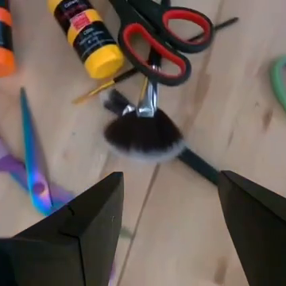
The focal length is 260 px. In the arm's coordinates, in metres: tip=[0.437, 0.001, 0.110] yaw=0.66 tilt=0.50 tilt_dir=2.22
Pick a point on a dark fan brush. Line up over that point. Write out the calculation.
Dark fan brush: pixel (142, 135)
Where the gripper would land: (165, 182)
Gap right in the image ≈ -0.019 m
Gap up in the image ≈ 0.039 m
Image right, in the arm's axes = (cos(yaw), sin(yaw)) = (cos(0.66), sin(0.66)) = (0.790, 0.613)
Image up, in the arm's axes = (-sin(yaw), cos(yaw)) = (-0.613, 0.790)
Move = gap right × image right + gap up × image up = -0.019 × (0.790, 0.613) + 0.039 × (-0.613, 0.790) = (-0.039, 0.019) m
Target = tip + move = (0.437, 0.001) + (-0.039, 0.019) = (0.398, 0.020) m
Distance to move = √((-0.039)² + 0.019²) = 0.043 m
Lined up to begin with (within 0.02 m)? 0.043 ≥ 0.02, so no
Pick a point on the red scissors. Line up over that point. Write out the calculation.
Red scissors: pixel (158, 32)
Where the gripper would land: (165, 182)
Gap right in the image ≈ -0.006 m
Gap up in the image ≈ 0.125 m
Image right, in the arm's axes = (cos(yaw), sin(yaw)) = (cos(0.66), sin(0.66)) = (0.790, 0.613)
Image up, in the arm's axes = (-sin(yaw), cos(yaw)) = (-0.613, 0.790)
Move = gap right × image right + gap up × image up = -0.006 × (0.790, 0.613) + 0.125 × (-0.613, 0.790) = (-0.081, 0.095) m
Target = tip + move = (0.437, 0.001) + (-0.081, 0.095) = (0.356, 0.096) m
Distance to move = √((-0.081)² + 0.095²) = 0.125 m
Lined up to begin with (within 0.02 m)? 0.125 ≥ 0.02, so no
